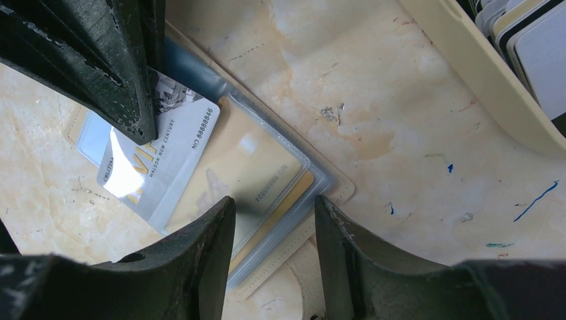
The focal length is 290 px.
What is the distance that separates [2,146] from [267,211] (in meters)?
0.212

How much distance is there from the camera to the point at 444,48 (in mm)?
113

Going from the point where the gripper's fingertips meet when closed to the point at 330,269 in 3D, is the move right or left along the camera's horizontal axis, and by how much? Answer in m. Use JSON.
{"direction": "right", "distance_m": 0.021}

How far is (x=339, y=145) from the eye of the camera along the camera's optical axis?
0.148m

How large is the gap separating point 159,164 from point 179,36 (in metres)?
0.071

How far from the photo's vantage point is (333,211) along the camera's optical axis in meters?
0.117

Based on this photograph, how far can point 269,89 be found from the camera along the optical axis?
5.95 inches

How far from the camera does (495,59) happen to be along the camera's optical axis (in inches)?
3.41

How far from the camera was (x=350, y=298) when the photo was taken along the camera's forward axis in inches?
2.93

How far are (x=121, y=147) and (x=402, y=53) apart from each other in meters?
0.155

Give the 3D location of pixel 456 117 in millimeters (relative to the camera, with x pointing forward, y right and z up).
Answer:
(132, 80, 20)

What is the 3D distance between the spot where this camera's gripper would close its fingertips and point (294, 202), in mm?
10

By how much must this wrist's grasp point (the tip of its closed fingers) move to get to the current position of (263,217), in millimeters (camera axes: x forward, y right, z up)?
(0, -6, -8)

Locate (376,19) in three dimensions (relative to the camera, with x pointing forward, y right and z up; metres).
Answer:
(0.132, 0.043, 0.066)

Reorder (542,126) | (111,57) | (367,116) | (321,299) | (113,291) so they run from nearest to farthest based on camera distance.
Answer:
(113,291) < (542,126) < (111,57) < (367,116) < (321,299)

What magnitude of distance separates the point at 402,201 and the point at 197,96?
0.114 meters

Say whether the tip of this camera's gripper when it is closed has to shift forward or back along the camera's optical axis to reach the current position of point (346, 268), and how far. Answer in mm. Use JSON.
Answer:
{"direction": "back", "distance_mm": 70}

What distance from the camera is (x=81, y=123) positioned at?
0.612 feet

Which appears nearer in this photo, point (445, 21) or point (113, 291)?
point (113, 291)

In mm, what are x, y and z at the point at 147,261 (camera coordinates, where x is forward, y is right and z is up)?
(66, -31, -23)

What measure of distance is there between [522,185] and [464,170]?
2.5cm

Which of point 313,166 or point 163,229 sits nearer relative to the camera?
point 313,166

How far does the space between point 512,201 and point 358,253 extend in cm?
10.3

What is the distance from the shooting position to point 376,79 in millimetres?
137

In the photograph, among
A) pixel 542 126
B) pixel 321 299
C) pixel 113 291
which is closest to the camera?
pixel 113 291

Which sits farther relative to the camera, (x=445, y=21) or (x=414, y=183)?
(x=414, y=183)

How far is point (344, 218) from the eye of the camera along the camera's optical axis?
11.0 cm
